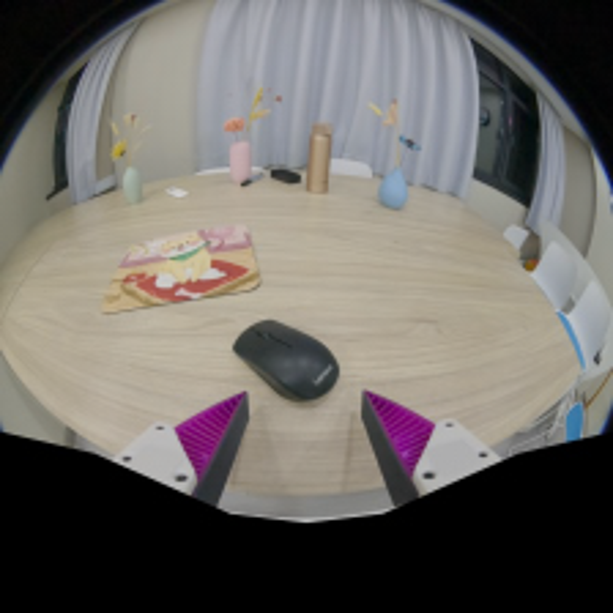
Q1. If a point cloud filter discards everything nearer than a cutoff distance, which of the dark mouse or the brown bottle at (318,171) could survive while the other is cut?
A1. The brown bottle.

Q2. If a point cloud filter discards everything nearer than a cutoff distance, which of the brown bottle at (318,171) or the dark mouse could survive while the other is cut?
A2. The brown bottle.

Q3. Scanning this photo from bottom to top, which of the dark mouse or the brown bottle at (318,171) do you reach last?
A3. The brown bottle.

